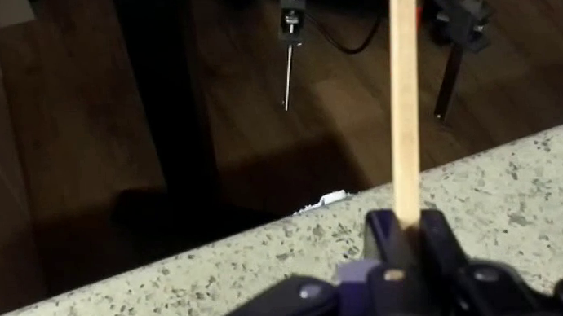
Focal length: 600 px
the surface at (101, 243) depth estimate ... 1.2 m
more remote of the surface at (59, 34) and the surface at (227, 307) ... the surface at (59, 34)
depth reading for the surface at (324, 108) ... 1.5 m
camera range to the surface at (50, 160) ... 1.3 m
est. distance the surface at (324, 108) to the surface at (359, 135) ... 0.1 m
